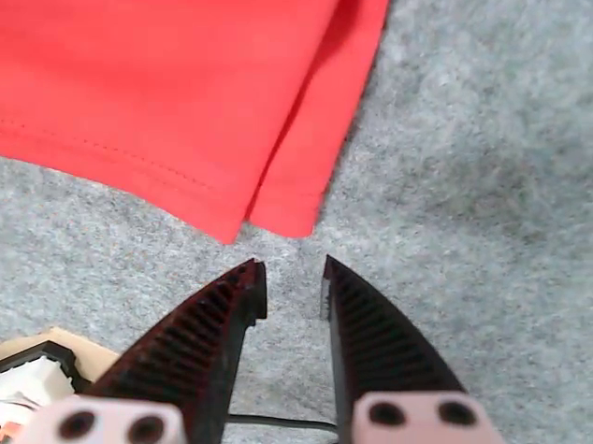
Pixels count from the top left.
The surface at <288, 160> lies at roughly 14cm from the camera.
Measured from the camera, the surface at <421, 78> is 11cm away.
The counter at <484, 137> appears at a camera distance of 12cm.
